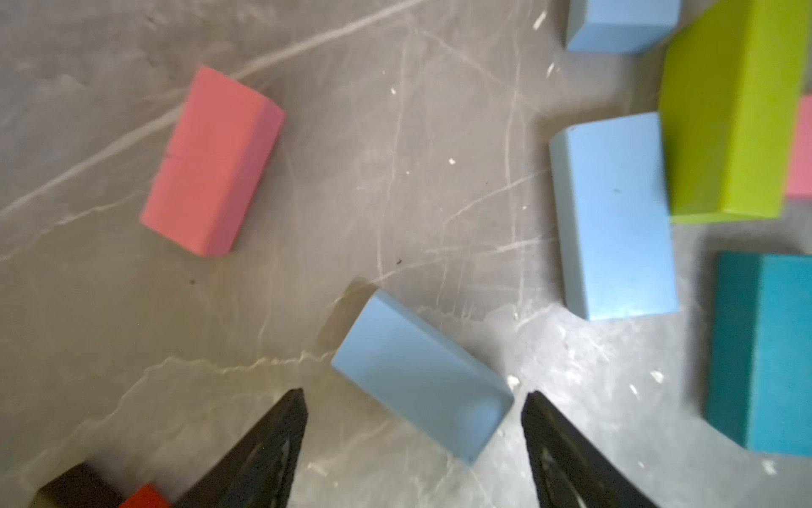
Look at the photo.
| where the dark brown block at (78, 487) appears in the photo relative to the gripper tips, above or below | below |
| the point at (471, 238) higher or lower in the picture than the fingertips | higher |
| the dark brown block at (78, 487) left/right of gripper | left |
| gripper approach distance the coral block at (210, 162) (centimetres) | 4.0 |
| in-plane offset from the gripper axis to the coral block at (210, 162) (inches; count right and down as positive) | (-2.8, -2.6) |
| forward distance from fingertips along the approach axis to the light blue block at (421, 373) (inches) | 0.2 |
